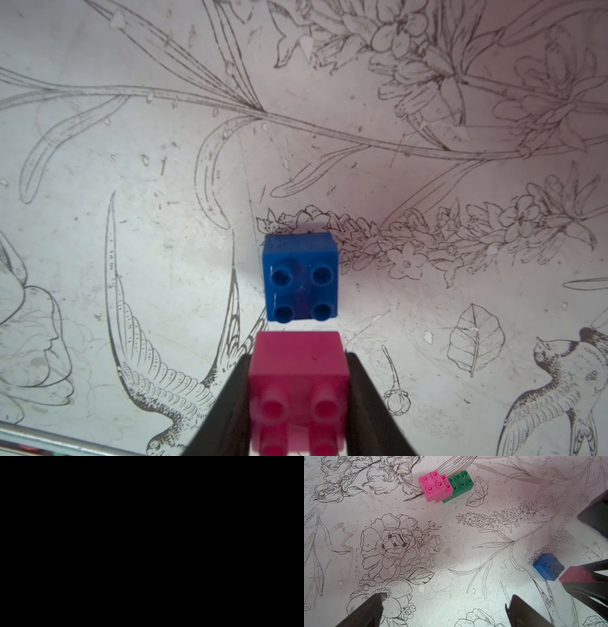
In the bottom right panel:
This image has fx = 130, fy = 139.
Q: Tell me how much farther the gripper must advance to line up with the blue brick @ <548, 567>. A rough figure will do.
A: ~10 centimeters.
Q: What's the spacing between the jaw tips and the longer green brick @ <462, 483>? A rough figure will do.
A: ~19 centimeters.
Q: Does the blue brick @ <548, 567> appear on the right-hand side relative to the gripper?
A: Yes.
